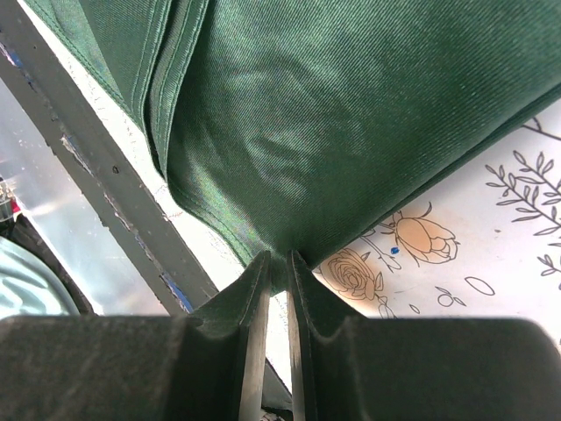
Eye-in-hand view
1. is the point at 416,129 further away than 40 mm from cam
yes
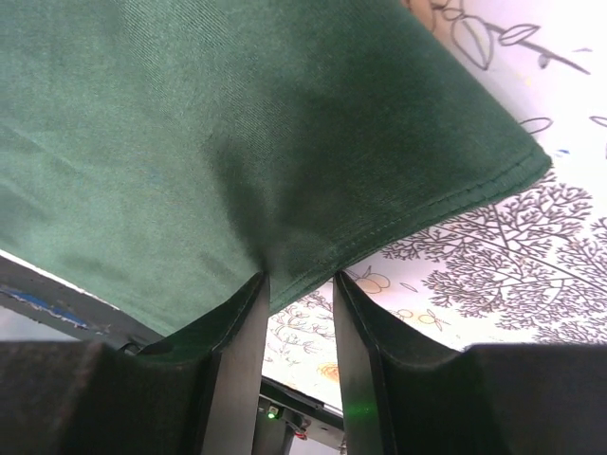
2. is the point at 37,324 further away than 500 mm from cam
no
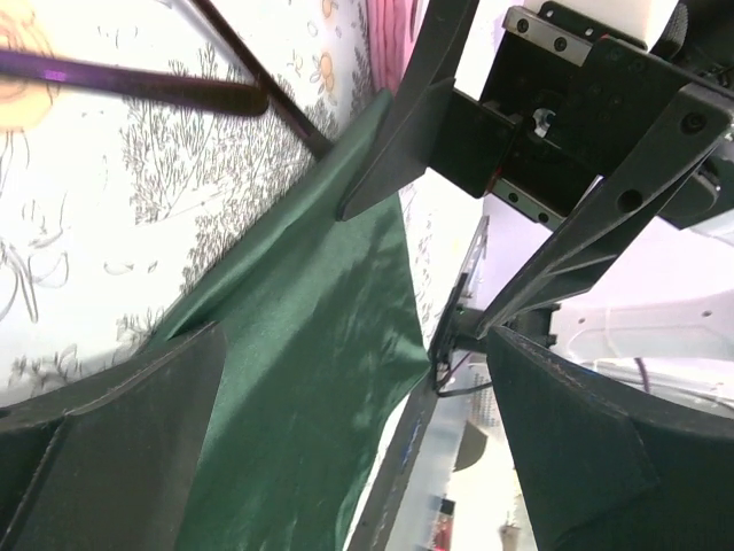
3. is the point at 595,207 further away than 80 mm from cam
yes
